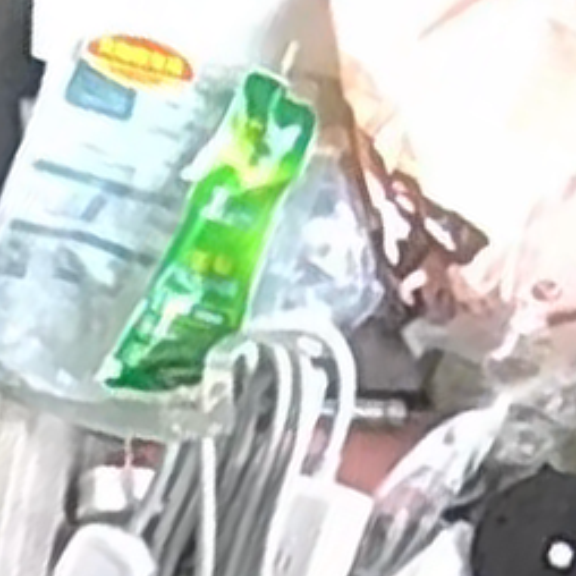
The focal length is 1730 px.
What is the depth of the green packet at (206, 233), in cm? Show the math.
Edge pixels: (286, 77), (143, 395)
Real span ≈ 16.3 cm
Span in the image = √((286 − 143)² + (395 − 77)²) = 349 px
Depth = focal length × real span / span in the image = 1730 × 16.3 / 349 = 80.8 cm
